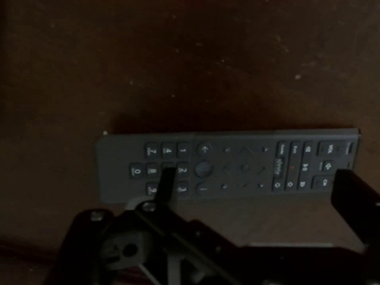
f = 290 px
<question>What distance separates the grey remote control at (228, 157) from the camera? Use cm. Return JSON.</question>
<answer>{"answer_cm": 18.2}</answer>
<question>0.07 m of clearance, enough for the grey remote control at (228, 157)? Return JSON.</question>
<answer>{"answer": true}</answer>
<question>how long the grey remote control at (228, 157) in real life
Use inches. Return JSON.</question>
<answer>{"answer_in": 6.6}</answer>
